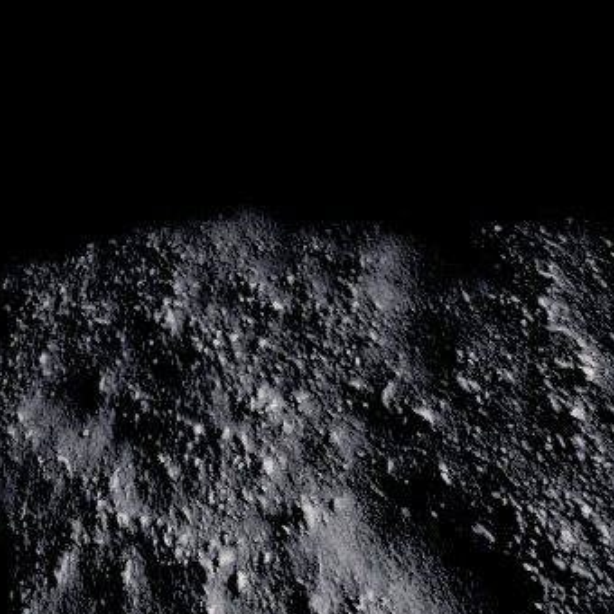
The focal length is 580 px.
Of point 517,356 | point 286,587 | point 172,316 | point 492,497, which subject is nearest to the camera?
point 286,587

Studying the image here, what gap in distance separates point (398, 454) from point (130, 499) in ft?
5.63

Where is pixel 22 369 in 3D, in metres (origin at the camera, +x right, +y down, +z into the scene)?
(-2.34, 0.51, 4.49)

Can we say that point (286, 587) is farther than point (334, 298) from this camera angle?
No

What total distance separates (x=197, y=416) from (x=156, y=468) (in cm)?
44

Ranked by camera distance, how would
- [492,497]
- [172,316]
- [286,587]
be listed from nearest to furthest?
[286,587], [492,497], [172,316]

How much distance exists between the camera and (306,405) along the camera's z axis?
13.4 ft

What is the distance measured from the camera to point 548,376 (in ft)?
13.4

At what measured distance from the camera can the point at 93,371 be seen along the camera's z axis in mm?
4360

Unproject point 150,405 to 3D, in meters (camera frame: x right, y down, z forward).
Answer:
(-1.15, 0.70, 4.14)

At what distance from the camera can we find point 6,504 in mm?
3780

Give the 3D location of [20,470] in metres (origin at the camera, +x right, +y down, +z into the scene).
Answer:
(-2.02, 1.14, 3.92)

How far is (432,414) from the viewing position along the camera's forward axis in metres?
4.01

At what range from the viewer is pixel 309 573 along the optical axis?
3502 mm

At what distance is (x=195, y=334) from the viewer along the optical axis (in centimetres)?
447

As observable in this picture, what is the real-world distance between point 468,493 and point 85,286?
3387 millimetres

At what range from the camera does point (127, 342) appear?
448cm

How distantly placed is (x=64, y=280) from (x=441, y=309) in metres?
3.26

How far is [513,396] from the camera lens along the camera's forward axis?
4.03 meters

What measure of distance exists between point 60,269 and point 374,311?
291cm

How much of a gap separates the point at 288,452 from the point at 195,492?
2.10ft

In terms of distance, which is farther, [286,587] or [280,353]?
[280,353]

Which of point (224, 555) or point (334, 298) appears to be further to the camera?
point (334, 298)
